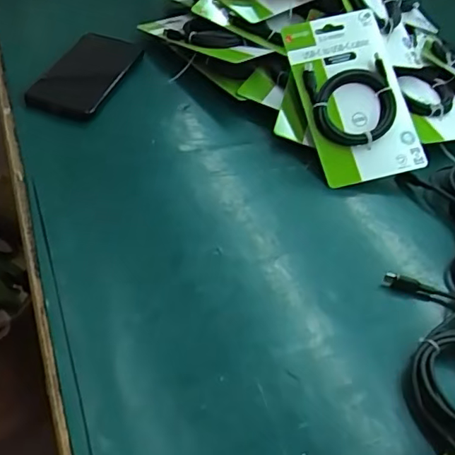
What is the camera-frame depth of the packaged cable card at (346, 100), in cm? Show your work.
Edge pixels: (325, 17), (378, 179)
Actual span parallel to the image plane ≈ 17.2 cm
Span in the image = √((378 - 325)² + (179 - 17)²) = 170 px
Focal length ≈ 550 px
Distance = focal length · actual span / span in the image = 550 · 17.2 / 170 = 55.6 cm
